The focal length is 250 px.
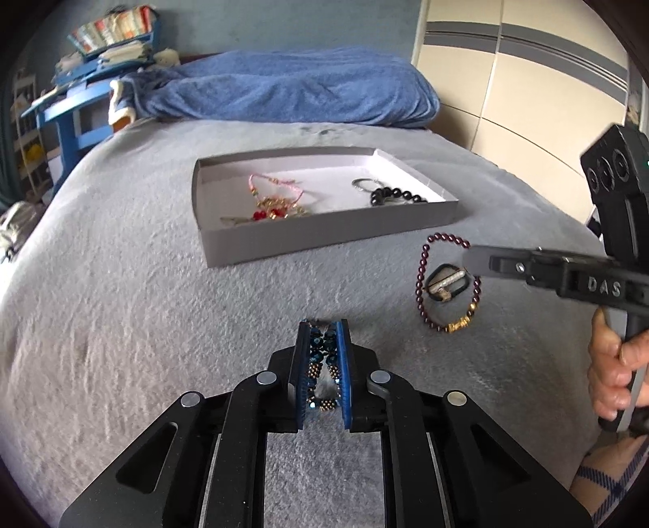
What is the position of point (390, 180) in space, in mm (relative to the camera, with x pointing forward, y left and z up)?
(370, -105, 140)

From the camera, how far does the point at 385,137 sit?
2.246 ft

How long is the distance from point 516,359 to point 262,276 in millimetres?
217

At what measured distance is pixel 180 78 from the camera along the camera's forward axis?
0.730 metres

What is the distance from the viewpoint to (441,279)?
0.210 m

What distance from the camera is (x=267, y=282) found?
185 millimetres

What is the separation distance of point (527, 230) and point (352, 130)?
1.884 feet

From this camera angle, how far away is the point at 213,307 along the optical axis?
161 mm

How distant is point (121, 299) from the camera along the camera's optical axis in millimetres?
148

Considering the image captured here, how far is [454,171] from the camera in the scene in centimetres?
52.8

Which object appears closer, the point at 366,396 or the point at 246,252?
the point at 366,396

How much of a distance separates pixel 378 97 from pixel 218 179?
0.849 meters

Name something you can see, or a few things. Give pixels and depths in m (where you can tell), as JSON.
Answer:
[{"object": "shallow grey box", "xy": [325, 240], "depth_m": 0.218}, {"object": "grey bedspread", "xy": [122, 325], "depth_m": 0.133}, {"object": "blue beaded bracelet", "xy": [323, 358]}]

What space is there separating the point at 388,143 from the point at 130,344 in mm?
708

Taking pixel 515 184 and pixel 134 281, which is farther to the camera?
pixel 515 184

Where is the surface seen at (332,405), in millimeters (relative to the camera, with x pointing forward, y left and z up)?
(120, -4, -74)

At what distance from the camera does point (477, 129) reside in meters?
1.200

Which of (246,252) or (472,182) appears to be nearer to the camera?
(246,252)
